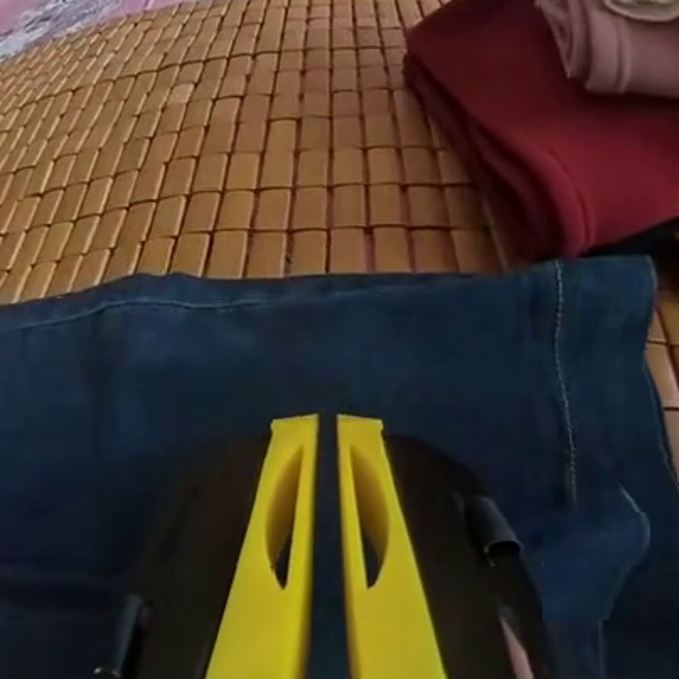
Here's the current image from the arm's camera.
What's the depth of the point at (x=101, y=105) in this frame (cm)?
about 39.3 centimeters

Which is farther out, the point at (x=51, y=112) or the point at (x=197, y=256)?
the point at (x=51, y=112)

What distance separates the point at (x=278, y=7) from the camera (cm)?
about 46.3 centimeters

Between the point at (x=464, y=122) and the point at (x=620, y=196), what's closest to the camera?
the point at (x=620, y=196)

How far off is the point at (x=403, y=585) from whoever took this picture (cm)?
about 6.9 centimeters

